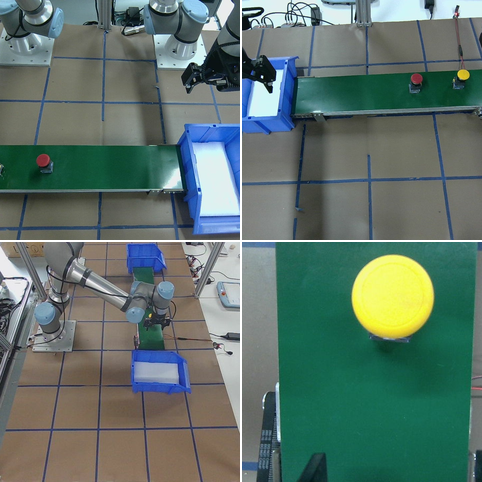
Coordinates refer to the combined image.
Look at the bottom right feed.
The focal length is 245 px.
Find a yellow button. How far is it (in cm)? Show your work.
Pixel: (393, 296)
Edge pixels: (363, 267), (422, 326)
Size in pixels = √((422 − 363)² + (326 − 267)²) = 83 px
Physical size ≈ 4.4 cm
Distance from the camera = focal length × physical size ÷ size in pixels = 245 × 4.4 ÷ 83 = 13.0 cm
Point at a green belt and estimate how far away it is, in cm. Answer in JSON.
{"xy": [370, 416], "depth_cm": 19.1}
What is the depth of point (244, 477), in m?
0.273
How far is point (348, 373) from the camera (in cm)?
18.7
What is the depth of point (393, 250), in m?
0.178
